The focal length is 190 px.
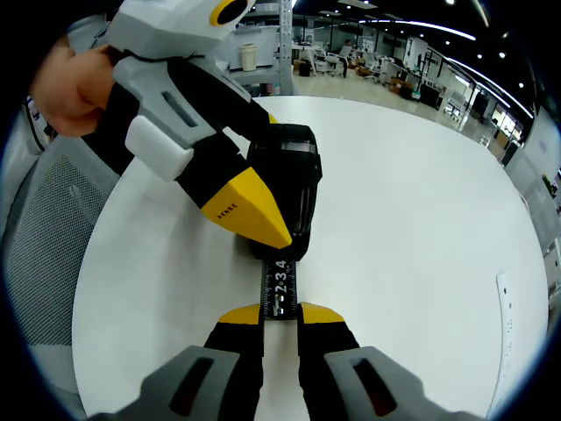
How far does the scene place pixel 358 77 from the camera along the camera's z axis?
10.918 ft

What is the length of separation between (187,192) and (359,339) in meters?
0.150

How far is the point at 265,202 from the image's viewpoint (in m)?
0.089

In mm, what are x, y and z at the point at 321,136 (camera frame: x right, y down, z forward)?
(55, -119, 255)

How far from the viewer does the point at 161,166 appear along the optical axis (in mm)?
65

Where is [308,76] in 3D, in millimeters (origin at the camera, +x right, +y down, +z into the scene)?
(523, -2955, 3100)

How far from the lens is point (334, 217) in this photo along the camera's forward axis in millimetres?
172

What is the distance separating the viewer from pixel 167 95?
61 millimetres

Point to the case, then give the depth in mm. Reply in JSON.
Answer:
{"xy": [294, 176], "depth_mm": 102}

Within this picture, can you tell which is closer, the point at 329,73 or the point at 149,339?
the point at 149,339

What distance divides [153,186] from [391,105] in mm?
3444

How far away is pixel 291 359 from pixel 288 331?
2.2 centimetres

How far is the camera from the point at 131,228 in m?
0.164

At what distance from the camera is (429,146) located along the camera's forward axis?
27.0 cm

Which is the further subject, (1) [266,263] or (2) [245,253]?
(2) [245,253]

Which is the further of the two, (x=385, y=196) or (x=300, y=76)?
(x=300, y=76)

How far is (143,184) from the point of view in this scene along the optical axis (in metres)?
0.205

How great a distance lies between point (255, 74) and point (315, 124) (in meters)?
0.631
